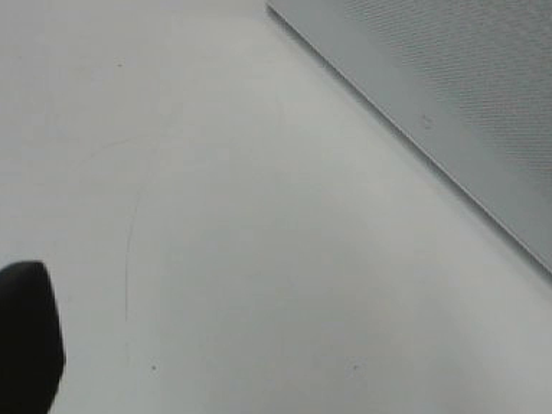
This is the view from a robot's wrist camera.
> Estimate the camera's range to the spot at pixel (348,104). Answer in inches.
19.5
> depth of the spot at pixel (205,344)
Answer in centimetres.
39.0
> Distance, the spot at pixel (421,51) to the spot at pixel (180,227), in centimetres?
17.6
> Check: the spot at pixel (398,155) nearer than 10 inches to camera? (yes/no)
No.
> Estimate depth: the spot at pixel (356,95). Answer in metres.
0.501
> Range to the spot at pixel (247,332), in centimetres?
39.4
